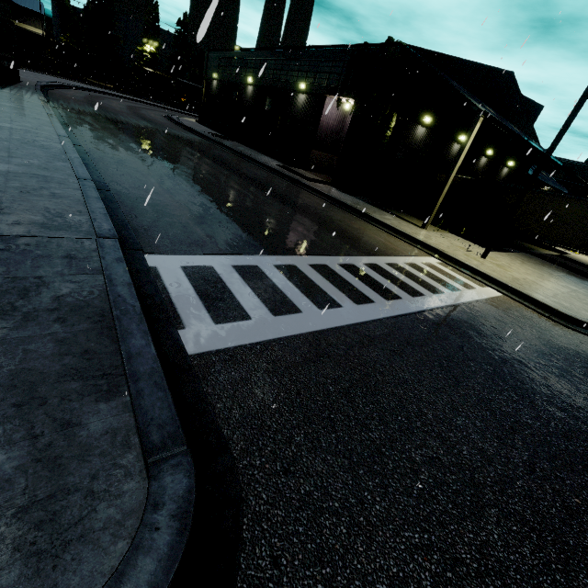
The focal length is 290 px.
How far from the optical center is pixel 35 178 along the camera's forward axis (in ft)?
21.9

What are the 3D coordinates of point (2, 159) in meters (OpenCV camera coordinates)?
(-7.11, -3.28, 7.16)

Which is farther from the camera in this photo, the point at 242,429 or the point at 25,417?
the point at 242,429

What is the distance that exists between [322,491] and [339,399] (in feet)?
3.95

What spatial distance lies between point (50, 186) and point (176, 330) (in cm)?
539

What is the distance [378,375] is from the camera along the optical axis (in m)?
4.44

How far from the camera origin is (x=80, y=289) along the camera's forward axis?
384 centimetres

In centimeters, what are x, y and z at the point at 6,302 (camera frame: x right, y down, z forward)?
(-323, 10, 331)

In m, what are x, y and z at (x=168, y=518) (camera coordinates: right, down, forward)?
(-0.86, 1.54, 2.02)

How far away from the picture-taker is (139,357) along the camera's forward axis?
313 cm

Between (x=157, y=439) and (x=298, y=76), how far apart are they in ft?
88.6

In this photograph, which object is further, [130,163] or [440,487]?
[130,163]

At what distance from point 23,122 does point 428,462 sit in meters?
16.5

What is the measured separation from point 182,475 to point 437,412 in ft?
11.2

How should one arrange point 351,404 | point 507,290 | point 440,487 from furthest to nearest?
point 507,290 → point 351,404 → point 440,487

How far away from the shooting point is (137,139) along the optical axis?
16641 millimetres

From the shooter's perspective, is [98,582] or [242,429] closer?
[98,582]

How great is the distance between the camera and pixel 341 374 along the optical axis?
4.23m

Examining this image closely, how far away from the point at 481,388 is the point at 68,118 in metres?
22.2

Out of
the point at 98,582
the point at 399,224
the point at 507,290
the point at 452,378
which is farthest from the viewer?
the point at 399,224

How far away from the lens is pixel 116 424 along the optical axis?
249 centimetres

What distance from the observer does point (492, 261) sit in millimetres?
13109

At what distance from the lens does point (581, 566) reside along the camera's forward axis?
281 cm
